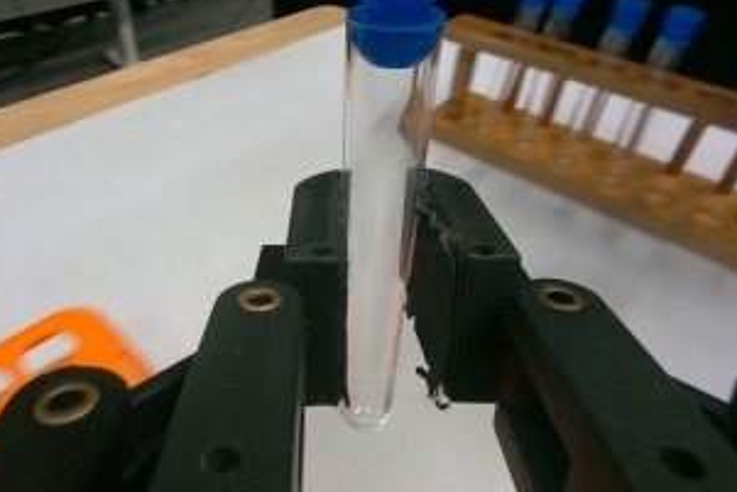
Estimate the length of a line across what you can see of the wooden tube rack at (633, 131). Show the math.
Actual span ≈ 9.0 cm
Opposite edges: (606, 212), (654, 71)
Apparent span = √((654 - 606)² + (212 - 71)²) = 149 px
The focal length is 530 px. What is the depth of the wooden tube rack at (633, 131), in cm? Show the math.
Distance = focal length × actual span / apparent span = 530 × 9.0 / 149 = 32.0 cm
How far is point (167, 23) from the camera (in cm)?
214.4
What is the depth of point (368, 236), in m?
0.080
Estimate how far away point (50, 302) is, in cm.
26.3
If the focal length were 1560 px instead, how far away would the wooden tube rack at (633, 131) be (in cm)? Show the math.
Distance = focal length × actual span / apparent span = 1560 × 9.0 / 149 = 94.2 cm
